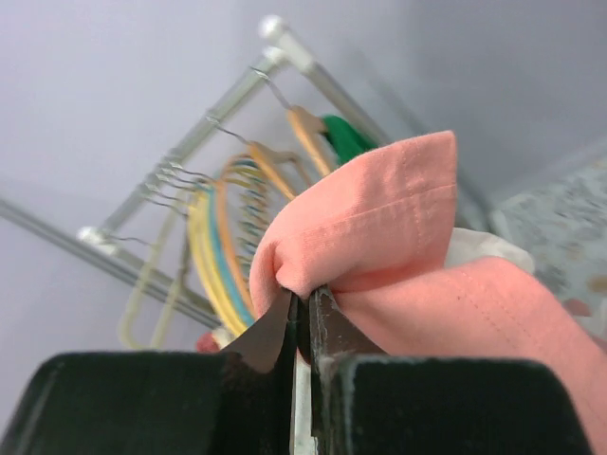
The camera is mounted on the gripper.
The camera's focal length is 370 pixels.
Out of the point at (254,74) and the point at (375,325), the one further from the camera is the point at (254,74).
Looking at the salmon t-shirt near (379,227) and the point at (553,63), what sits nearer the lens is the salmon t-shirt near (379,227).
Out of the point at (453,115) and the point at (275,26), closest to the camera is the point at (275,26).
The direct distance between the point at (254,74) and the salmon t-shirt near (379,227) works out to 360 mm.
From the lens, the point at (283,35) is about 383 mm away.
